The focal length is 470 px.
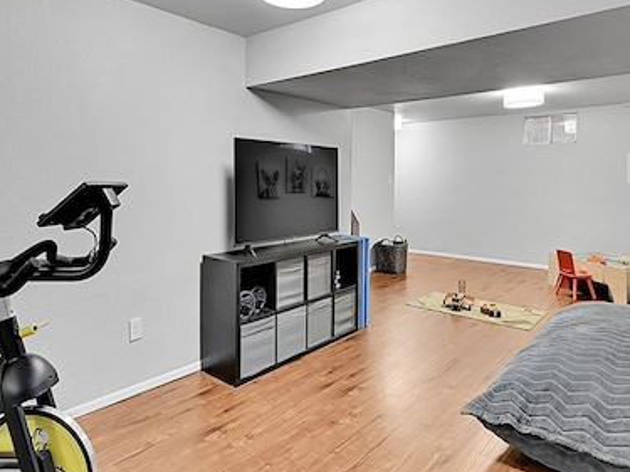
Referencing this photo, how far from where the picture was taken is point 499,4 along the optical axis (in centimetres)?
208

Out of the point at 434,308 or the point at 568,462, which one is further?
the point at 434,308

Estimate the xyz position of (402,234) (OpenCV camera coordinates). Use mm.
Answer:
(1592, -61, 8499)

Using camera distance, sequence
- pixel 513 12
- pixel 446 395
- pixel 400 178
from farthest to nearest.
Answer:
1. pixel 400 178
2. pixel 446 395
3. pixel 513 12

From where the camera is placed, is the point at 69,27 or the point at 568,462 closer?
the point at 568,462

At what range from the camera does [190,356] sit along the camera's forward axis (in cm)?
326

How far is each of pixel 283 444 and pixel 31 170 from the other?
1.88 metres

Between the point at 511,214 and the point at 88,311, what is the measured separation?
6314 mm

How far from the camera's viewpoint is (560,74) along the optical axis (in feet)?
9.71

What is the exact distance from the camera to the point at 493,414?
7.11ft

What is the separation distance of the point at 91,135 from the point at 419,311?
344 cm

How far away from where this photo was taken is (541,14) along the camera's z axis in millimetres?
1960

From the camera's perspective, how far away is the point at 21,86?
90.6 inches

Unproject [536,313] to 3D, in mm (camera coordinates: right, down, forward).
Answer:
(2212, 751, 4715)

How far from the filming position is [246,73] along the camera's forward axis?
3.37 m

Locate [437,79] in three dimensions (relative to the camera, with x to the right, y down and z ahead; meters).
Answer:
(0.83, -1.06, 3.07)

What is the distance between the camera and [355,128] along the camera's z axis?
6.37 meters

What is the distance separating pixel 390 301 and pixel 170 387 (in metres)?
2.78

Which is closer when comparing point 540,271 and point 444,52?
point 444,52

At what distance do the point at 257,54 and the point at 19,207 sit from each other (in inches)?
71.3

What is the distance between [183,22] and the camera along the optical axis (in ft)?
9.67

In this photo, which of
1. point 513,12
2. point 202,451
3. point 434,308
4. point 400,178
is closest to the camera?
point 513,12

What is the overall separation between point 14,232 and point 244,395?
158 centimetres
